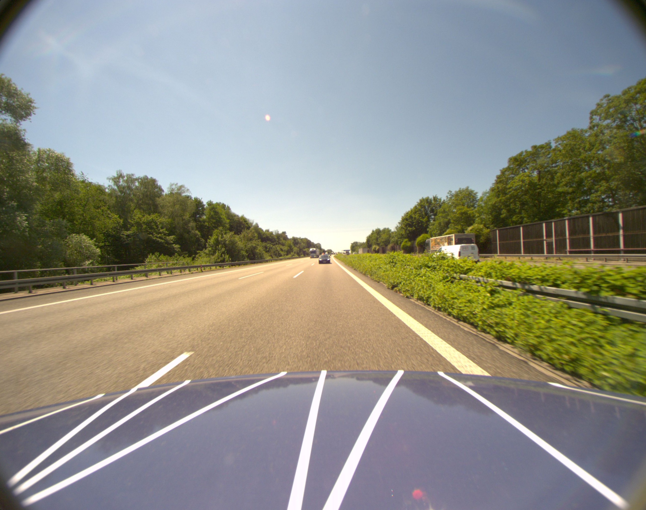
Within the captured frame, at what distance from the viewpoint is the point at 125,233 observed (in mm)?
41558

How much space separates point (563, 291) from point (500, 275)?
5.44ft

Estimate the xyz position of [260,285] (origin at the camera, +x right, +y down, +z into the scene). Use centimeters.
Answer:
(-345, 153, 1231)

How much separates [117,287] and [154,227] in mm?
38657

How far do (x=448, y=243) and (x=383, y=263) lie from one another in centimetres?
1777

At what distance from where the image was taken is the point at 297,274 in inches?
730

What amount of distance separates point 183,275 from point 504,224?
42.0 m

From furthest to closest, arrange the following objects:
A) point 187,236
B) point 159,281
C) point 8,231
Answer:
point 187,236 → point 8,231 → point 159,281

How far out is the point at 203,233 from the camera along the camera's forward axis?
6656 centimetres

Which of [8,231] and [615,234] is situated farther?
[615,234]

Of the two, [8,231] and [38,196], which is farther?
[38,196]

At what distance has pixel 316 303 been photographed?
297 inches

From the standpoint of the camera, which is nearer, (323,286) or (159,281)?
(323,286)

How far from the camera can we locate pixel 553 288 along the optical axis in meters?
4.39

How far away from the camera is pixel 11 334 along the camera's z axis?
17.2ft

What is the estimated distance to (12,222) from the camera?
17101 millimetres

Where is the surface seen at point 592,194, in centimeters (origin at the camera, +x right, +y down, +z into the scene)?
(2709, -637, 2294)

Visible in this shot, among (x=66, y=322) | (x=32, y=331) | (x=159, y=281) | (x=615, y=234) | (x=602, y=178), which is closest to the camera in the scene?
(x=32, y=331)

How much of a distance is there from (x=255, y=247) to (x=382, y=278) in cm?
4352

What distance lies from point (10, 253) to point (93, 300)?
18.5 meters

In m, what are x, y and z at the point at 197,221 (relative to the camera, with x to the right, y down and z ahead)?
(-35.14, -10.13, 62.92)

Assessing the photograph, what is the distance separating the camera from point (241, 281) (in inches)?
586

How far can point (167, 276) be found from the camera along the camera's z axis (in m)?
18.3
